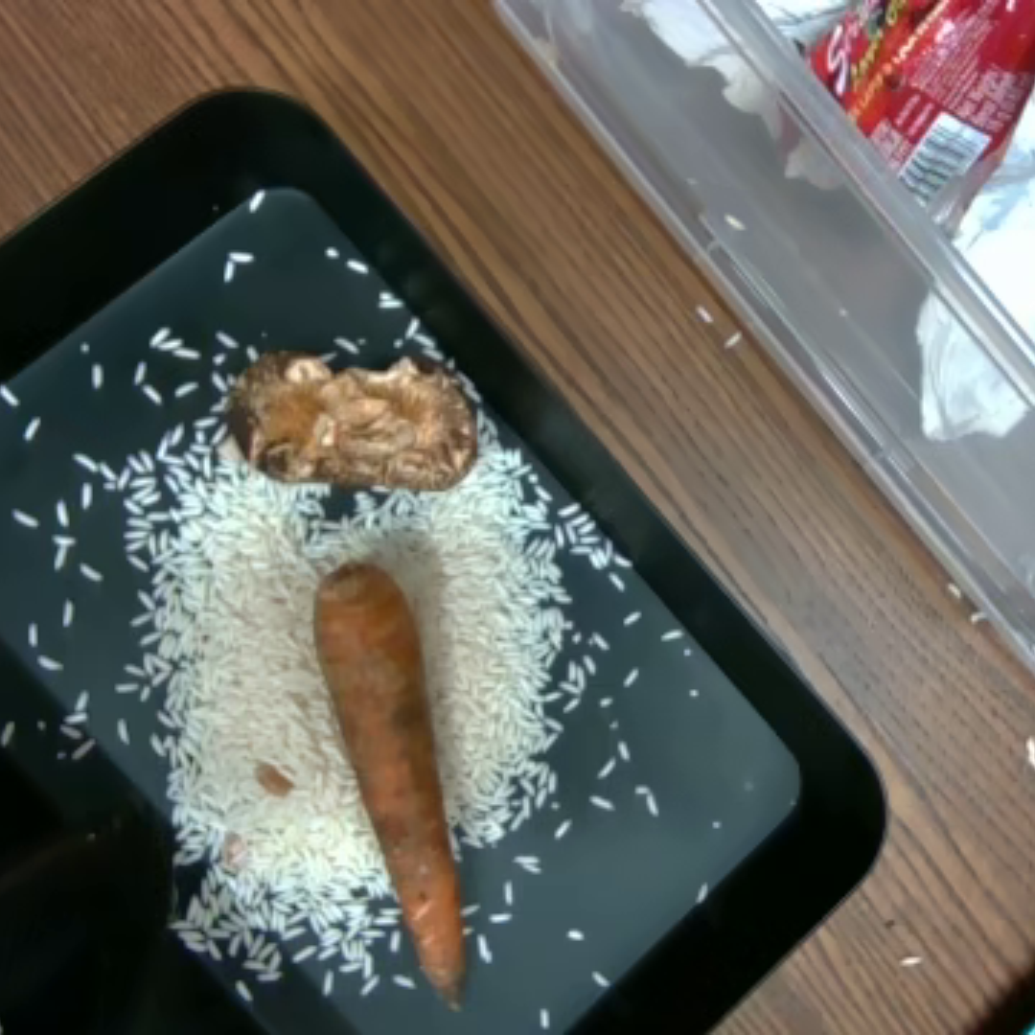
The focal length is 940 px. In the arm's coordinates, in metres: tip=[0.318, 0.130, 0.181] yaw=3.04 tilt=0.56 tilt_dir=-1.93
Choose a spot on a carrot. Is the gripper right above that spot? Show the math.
Carrot: pixel (369, 648)
Where the gripper would land: (514, 688)
Gap right in the image: about -0.040 m
Gap up in the image: about 0.013 m
Image right, in the arm's axes = (cos(yaw), sin(yaw)) = (cos(3.04), sin(3.04)) = (-0.995, 0.101)
Image up, in the arm's axes = (-sin(yaw), cos(yaw)) = (-0.101, -0.995)
Move = gap right * image right + gap up * image up = -0.040 * (-0.995, 0.101) + 0.013 * (-0.101, -0.995) = (0.038, -0.017) m
New position = tip + move = (0.318, 0.130) + (0.038, -0.017) = (0.356, 0.113) m
Length of the move = sqrt(0.038^2 + (-0.017)^2) = 0.042 m
Lined up (within 0.02 m)? 0.042 >= 0.02, so no
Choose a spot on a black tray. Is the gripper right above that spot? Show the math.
Black tray: pixel (87, 274)
Where the gripper would land: (514, 688)
Gap right in the image: about -0.120 m
Gap up in the image: about 0.114 m
Image right, in the arm's axes = (cos(yaw), sin(yaw)) = (cos(3.04), sin(3.04)) = (-0.995, 0.101)
Image up, in the arm's axes = (-sin(yaw), cos(yaw)) = (-0.101, -0.995)
Move = gap right * image right + gap up * image up = -0.120 * (-0.995, 0.101) + 0.114 * (-0.101, -0.995) = (0.108, -0.126) m
New position = tip + move = (0.318, 0.130) + (0.108, -0.126) = (0.426, 0.004) m
Length of the move = sqrt(0.108^2 + (-0.126)^2) = 0.166 m
Lined up (within 0.02 m)? 0.166 >= 0.02, so no
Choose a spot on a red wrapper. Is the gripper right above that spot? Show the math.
Red wrapper: pixel (924, 61)
Where the gripper would land: (514, 688)
Gap right in the image: about 0.118 m
Gap up in the image: about 0.192 m
Image right, in the arm's axes = (cos(yaw), sin(yaw)) = (cos(3.04), sin(3.04)) = (-0.995, 0.101)
Image up, in the arm's axes = (-sin(yaw), cos(yaw)) = (-0.101, -0.995)
Move = gap right * image right + gap up * image up = 0.118 * (-0.995, 0.101) + 0.192 * (-0.101, -0.995) = (-0.137, -0.179) m
New position = tip + move = (0.318, 0.130) + (-0.137, -0.179) = (0.181, -0.049) m
Length of the move = sqrt((-0.137)^2 + (-0.179)^2) = 0.225 m
Lined up (within 0.02 m)? 0.225 >= 0.02, so no
